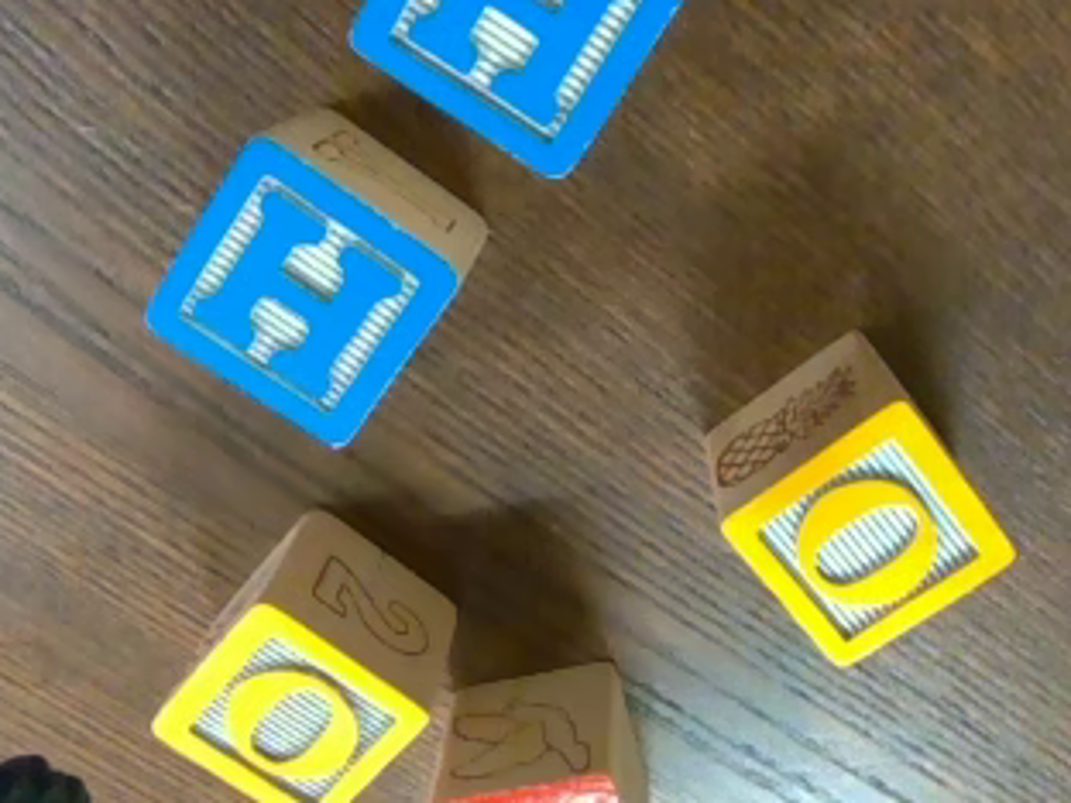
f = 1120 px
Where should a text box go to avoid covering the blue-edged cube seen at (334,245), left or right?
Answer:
right
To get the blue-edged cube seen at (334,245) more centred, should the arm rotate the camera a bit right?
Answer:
no
